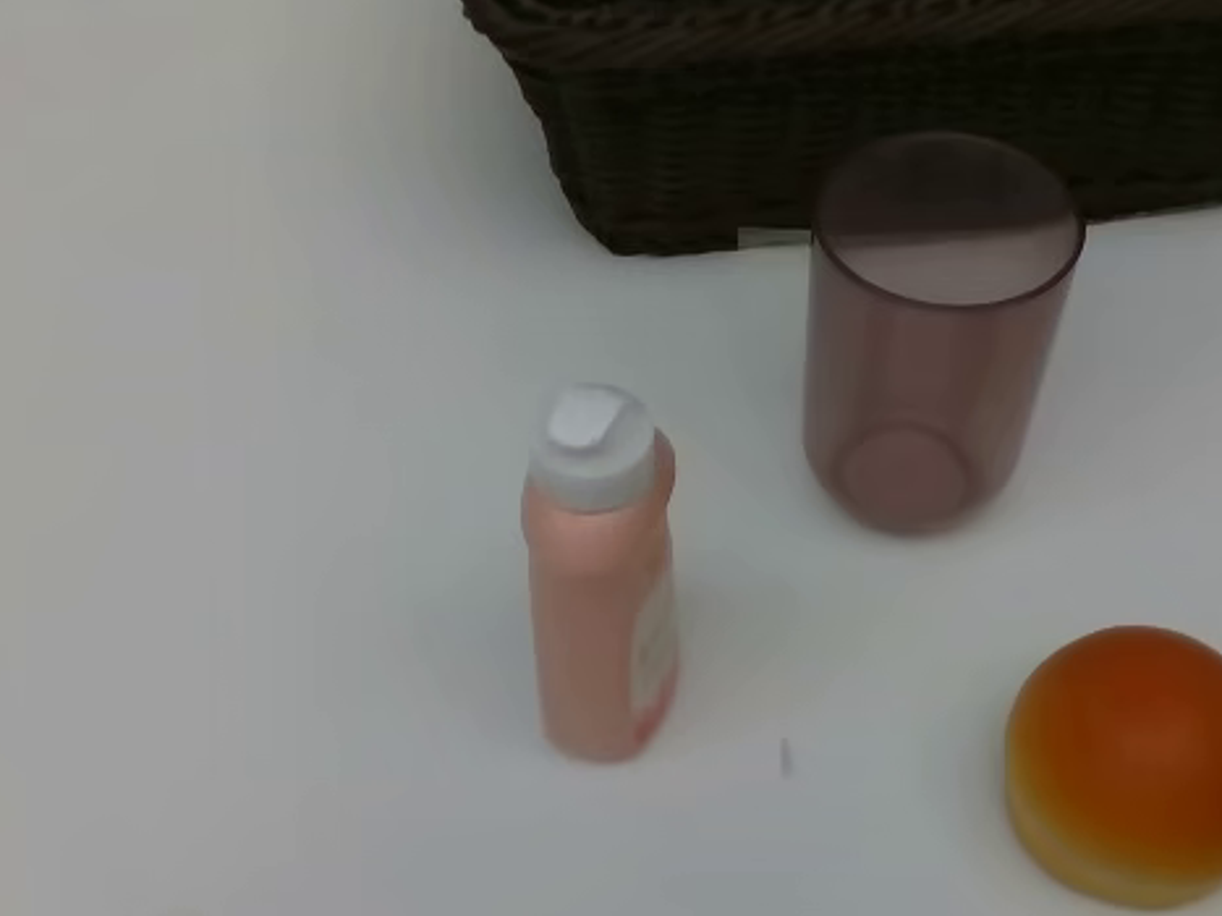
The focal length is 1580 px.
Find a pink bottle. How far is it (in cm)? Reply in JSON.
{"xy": [603, 587], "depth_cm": 35.2}
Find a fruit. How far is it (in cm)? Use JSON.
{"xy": [1147, 762], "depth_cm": 36.9}
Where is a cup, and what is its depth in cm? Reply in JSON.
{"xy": [932, 336], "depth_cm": 38.6}
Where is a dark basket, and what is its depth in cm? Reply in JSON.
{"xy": [906, 100], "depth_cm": 48.3}
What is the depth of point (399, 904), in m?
0.39
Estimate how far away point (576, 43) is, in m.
0.44
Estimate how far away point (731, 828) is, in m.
0.41
